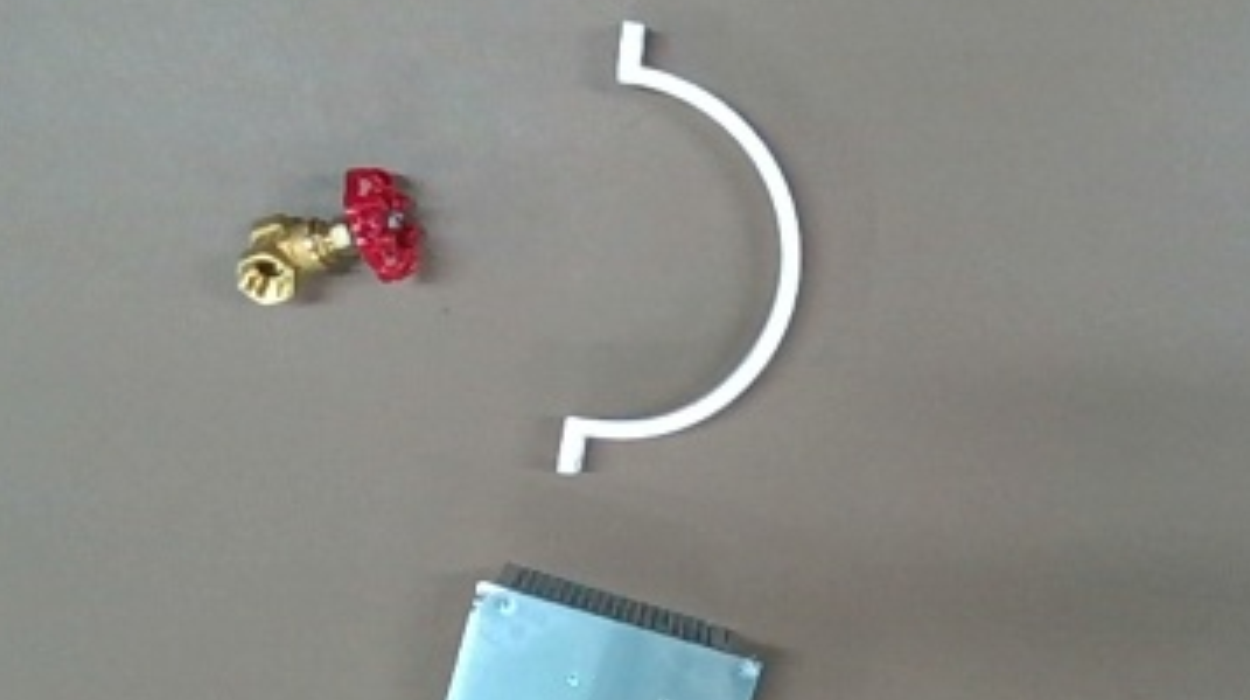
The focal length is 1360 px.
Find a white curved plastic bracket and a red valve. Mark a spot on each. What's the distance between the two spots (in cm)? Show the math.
White curved plastic bracket: pixel (632, 75), depth ~ 58.3 cm
Red valve: pixel (376, 201), depth ~ 57.1 cm
Gap across the image ~ 12.1 cm
Depth gap = 58.3 - 57.1 = 1.2 cm
Distance = sqrt(gap across the image**2 + depth gap**2) = sqrt(12.1**2 + 1.2**2) = 12.2 cm
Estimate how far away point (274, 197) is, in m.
0.612
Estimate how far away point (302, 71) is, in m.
0.603
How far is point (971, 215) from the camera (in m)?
0.604
